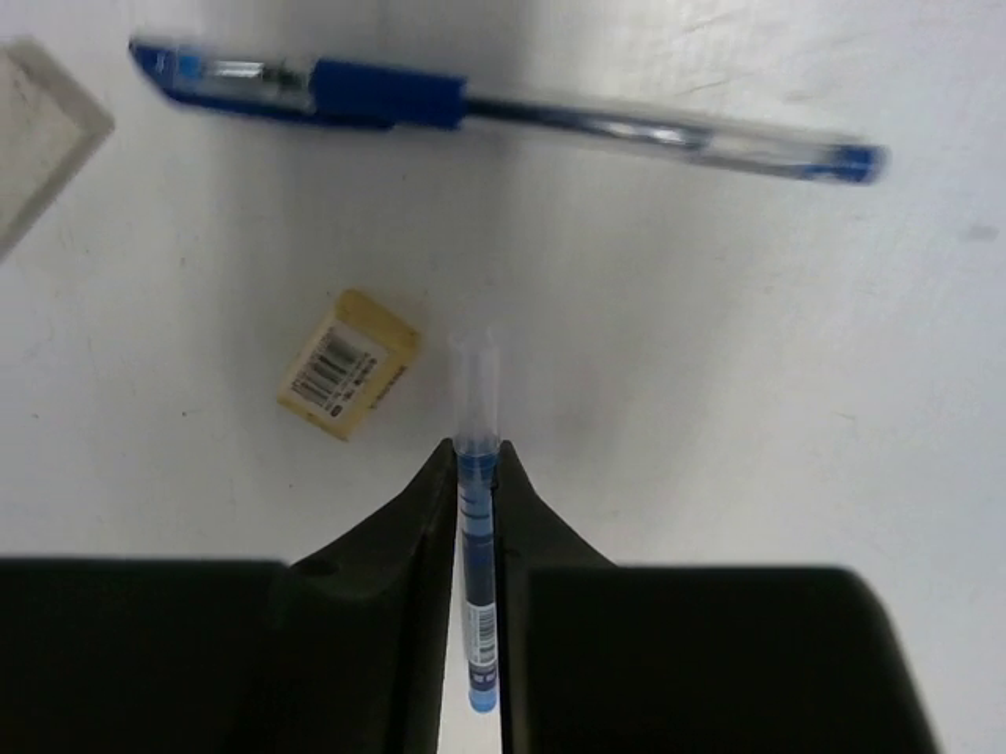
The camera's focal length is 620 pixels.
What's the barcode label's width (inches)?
0.6

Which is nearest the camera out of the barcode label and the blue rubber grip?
blue rubber grip

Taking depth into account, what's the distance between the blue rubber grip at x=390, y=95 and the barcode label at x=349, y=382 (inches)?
2.6

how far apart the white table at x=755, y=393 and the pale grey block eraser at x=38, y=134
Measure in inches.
6.7

